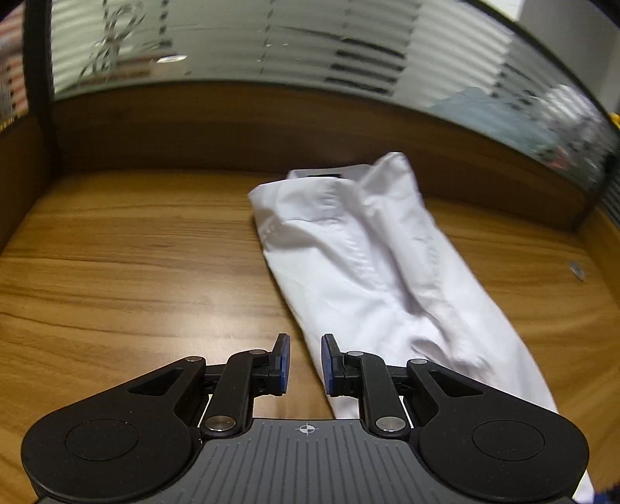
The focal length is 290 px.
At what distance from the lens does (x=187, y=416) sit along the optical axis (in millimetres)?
67

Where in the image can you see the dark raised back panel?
(193, 128)

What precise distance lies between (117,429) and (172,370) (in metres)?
0.034

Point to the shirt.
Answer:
[371,271]

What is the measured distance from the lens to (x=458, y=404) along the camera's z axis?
0.063 metres

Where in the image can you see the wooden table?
[135, 271]

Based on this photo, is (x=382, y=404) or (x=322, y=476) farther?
(x=382, y=404)

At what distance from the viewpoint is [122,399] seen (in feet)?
0.197

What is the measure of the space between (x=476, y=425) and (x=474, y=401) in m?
0.011

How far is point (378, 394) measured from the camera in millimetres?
73

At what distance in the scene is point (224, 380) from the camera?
7.9 cm

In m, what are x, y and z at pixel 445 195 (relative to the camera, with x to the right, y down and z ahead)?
(0.216, -0.116, 0.417)

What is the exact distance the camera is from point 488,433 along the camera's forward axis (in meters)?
0.049

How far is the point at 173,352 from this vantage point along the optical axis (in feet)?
0.628

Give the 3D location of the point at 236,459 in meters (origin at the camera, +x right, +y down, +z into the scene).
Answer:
(-0.015, 0.038, 0.048)

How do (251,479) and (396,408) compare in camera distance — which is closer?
(251,479)

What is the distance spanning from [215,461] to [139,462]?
0.053ft

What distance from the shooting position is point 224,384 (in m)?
0.077
